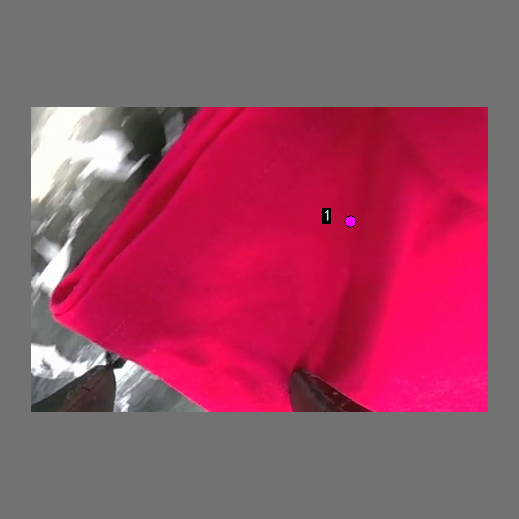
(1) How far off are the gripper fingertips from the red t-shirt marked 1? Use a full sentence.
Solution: The red t-shirt marked 1 lies roughly 71 mm from the fingertips.
